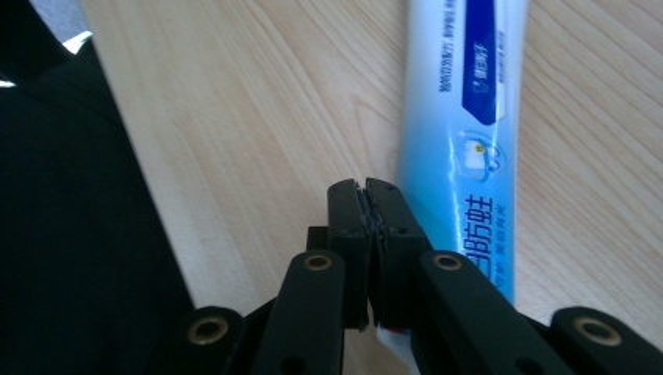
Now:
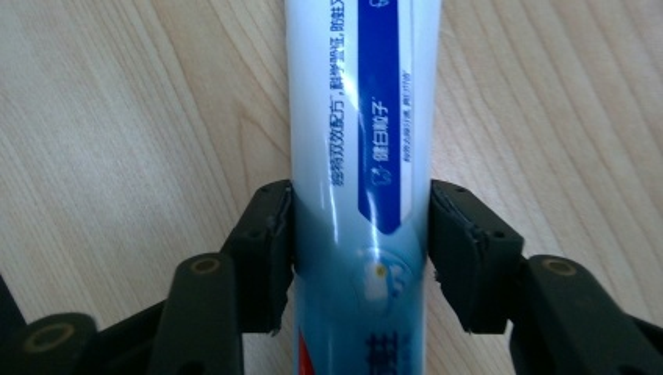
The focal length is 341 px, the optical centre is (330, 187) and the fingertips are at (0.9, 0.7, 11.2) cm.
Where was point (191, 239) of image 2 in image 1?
[322, 197]
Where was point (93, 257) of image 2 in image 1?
[242, 220]
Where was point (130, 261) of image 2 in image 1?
[271, 220]
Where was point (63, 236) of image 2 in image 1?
[219, 206]
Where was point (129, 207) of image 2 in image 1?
[271, 178]
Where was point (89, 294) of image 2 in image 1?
[238, 252]
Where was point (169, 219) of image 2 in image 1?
[304, 184]
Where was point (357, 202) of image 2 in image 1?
[461, 101]
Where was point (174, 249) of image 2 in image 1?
[308, 206]
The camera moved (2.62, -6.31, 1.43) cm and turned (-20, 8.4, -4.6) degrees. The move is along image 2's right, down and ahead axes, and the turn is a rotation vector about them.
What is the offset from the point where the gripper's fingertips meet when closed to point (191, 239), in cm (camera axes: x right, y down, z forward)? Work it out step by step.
In image 1: (322, 197)
Lens distortion: small
With the camera's turn undone = (322, 197) rotated by (20, -8.4, 4.6) degrees = (273, 70)
Disparity in y = 70 - 239 = -169 px
Pixels from centre = 70 - 187 = -117 px
Depth = (focal length * move down - pixels from centre * move ahead) / disparity = (341 * (-6.31) - (-117) * 1.43) / (-169) = (-2151.71 - (-167.31)) / (-169) = -1984.4 / (-169) = 11.7 cm
Right of the camera = (x - centre x) * depth / focal length = (191 - 330) * 11.7 / 341 = -4.8 cm
Down from the camera = (y - centre y) * depth / focal length = (239 - 187) * 11.7 / 341 = 1.8 cm
From the fingertips = (right, down, depth) - fingertips = (-4.8, 1.8, 11.7) - (0.9, 0.7, 11.2) = (-5.7, 1.1, 0.5) cm
If I closed now, would that point be between the fingertips? no
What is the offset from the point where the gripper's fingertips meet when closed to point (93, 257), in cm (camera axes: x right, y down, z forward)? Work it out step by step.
In image 1: (242, 220)
Lens distortion: small
With the camera's turn undone = (242, 220) rotated by (20, -8.4, 4.6) degrees = (184, 87)
Disparity in y = 87 - 257 = -170 px
Pixels from centre = 87 - 187 = -100 px
Depth = (focal length * move down - pixels from centre * move ahead) / disparity = (341 * (-6.31) - (-100) * 1.43) / (-170) = (-2151.71 - (-143)) / (-170) = -2008.71 / (-170) = 11.8 cm
Right of the camera = (x - centre x) * depth / focal length = (93 - 330) * 11.8 / 341 = -8.2 cm
Down from the camera = (y - centre y) * depth / focal length = (257 - 187) * 11.8 / 341 = 2.4 cm
From the fingertips = (right, down, depth) - fingertips = (-8.2, 2.4, 11.8) - (0.9, 0.7, 11.2) = (-9.1, 1.7, 0.6) cm
If I closed now, would that point be between the fingertips? no
